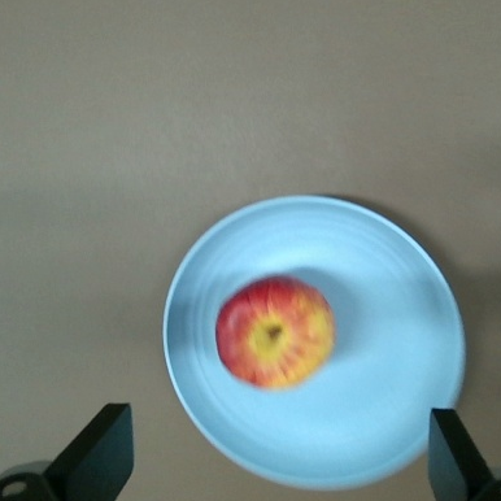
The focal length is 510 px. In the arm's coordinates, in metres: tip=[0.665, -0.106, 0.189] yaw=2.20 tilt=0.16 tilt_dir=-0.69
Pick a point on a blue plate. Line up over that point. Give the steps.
Blue plate: at (348, 428)
Spot straight below the gripper: (330, 323)
Gap right in the picture ≈ 0.006 m
Gap up in the picture ≈ -0.089 m
Picture right, in the arm's axes = (cos(yaw), sin(yaw)) = (cos(2.20), sin(2.20)) = (-0.589, 0.808)
Picture up, in the arm's axes = (-sin(yaw), cos(yaw)) = (-0.808, -0.589)
Move = gap right × picture right + gap up × picture up = 0.006 × (-0.589, 0.808) + (-0.089) × (-0.808, -0.589) = (0.068, 0.057) m
Target = tip + move = (0.665, -0.106) + (0.068, 0.057) = (0.733, -0.049) m
Length of the move = √(0.068² + 0.057²) = 0.089 m
Lined up before moving (within 0.02 m)? 0.089 ≥ 0.02, so no
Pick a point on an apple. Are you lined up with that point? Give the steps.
Apple: at (275, 325)
Spot straight below the gripper: (330, 323)
Gap right in the picture ≈ -0.030 m
Gap up in the picture ≈ 0.001 m
Picture right, in the arm's axes = (cos(yaw), sin(yaw)) = (cos(2.20), sin(2.20)) = (-0.589, 0.808)
Picture up, in the arm's axes = (-sin(yaw), cos(yaw)) = (-0.808, -0.589)
Move = gap right × picture right + gap up × picture up = -0.030 × (-0.589, 0.808) + 0.001 × (-0.808, -0.589) = (0.017, -0.025) m
Target = tip + move = (0.665, -0.106) + (0.017, -0.025) = (0.682, -0.131) m
Length of the move = √(0.017² + (-0.025)²) = 0.030 m
Lined up (within 0.02 m)? 0.030 ≥ 0.02, so no
